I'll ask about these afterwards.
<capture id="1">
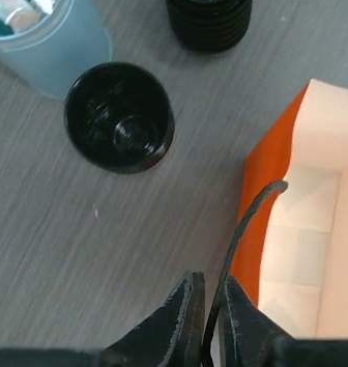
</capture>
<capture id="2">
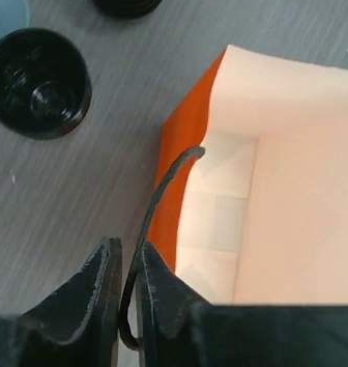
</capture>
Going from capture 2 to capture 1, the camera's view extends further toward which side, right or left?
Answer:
left
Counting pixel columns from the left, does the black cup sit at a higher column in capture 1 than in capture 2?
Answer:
yes
